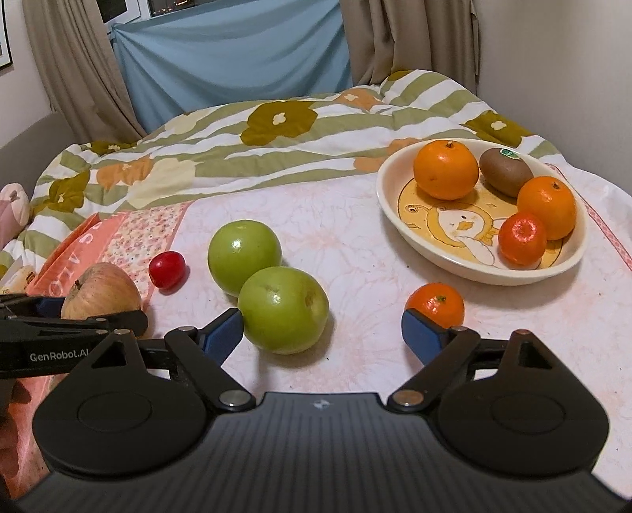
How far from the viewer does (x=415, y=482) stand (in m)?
0.034

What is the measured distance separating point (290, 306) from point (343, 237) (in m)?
0.109

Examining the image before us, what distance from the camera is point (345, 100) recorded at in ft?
3.283

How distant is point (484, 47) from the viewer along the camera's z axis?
3.234ft

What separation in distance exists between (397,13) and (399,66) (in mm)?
239

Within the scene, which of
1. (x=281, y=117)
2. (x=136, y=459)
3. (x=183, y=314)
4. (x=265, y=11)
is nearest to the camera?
(x=136, y=459)

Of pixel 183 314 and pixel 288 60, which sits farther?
pixel 288 60

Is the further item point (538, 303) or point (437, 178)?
point (437, 178)

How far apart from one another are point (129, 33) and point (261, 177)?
1.253 meters

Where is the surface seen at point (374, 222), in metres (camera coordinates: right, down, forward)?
(0.049, -0.018, 0.258)

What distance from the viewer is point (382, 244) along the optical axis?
237mm

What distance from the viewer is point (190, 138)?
989 millimetres

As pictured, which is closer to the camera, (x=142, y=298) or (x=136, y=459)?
(x=136, y=459)

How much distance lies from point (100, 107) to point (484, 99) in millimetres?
1936

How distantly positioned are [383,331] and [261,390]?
0.085m

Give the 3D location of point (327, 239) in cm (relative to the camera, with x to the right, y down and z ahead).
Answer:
(0.7, -0.3, 25.0)

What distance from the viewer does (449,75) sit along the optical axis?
3.873 ft

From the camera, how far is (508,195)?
0.243 m

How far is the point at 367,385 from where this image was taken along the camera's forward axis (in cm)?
15.5

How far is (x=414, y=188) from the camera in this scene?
0.277 meters

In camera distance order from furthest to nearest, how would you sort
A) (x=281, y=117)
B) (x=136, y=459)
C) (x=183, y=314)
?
(x=281, y=117) > (x=183, y=314) > (x=136, y=459)

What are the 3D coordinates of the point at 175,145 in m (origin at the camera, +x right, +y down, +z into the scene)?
(-0.508, -0.346, 0.916)

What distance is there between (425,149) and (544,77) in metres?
1.017
